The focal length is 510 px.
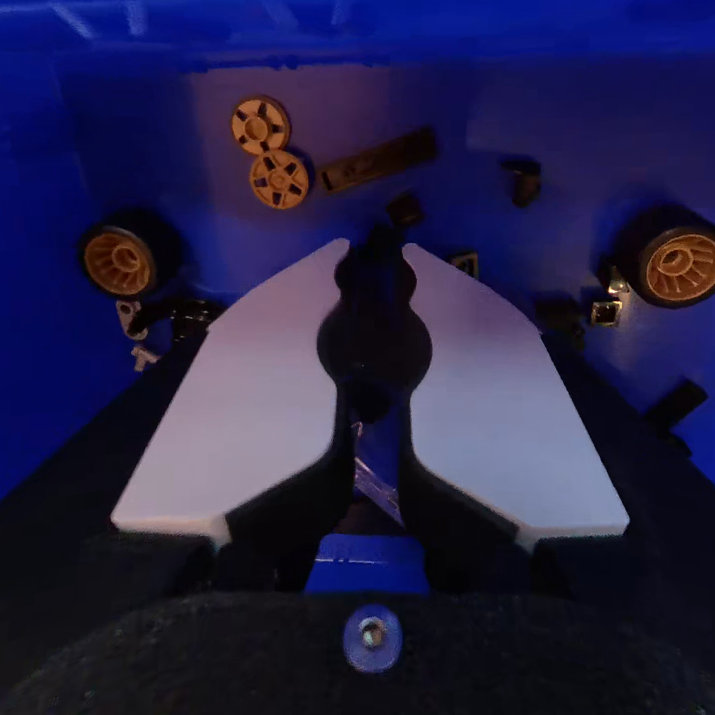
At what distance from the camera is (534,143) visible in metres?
0.121

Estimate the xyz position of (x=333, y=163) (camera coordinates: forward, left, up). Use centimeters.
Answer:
(12.8, 0.6, 5.1)

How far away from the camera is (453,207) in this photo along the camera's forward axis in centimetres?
13.3

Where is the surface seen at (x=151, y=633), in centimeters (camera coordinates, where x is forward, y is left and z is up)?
(5.5, 2.0, -2.6)

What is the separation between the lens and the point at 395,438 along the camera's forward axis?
0.592ft

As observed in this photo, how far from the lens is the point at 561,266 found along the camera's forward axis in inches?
5.45

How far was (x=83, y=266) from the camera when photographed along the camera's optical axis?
14.0 centimetres

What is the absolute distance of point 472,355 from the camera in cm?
9.0

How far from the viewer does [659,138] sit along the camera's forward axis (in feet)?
0.383

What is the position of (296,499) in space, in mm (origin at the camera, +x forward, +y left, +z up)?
(71, 8, -18)

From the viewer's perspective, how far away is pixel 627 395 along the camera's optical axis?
0.159 metres

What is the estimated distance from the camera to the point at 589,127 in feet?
0.385

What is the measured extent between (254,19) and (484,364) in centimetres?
6.2
